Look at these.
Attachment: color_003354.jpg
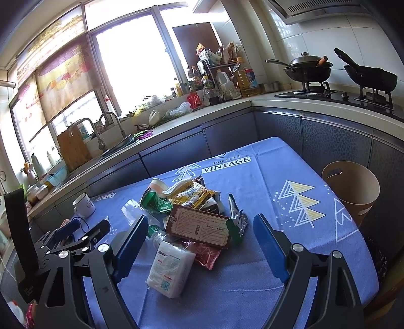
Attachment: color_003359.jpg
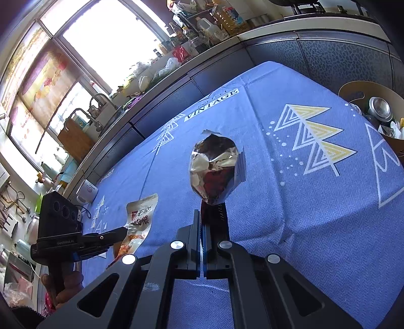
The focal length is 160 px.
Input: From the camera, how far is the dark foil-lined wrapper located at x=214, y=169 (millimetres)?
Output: 82
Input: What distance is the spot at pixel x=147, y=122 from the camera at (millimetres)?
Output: 736
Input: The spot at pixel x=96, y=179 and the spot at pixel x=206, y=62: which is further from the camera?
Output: spot at pixel x=96, y=179
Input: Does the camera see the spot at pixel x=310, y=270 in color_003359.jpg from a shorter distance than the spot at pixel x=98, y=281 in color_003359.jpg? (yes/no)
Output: No
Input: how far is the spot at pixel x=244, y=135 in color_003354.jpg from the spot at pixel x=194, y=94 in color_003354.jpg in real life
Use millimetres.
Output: 582
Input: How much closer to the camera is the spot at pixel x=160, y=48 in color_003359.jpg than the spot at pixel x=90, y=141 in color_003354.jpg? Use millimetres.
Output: 179
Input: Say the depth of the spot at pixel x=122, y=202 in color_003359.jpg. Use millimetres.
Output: 357
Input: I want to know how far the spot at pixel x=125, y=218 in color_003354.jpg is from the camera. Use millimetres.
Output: 462
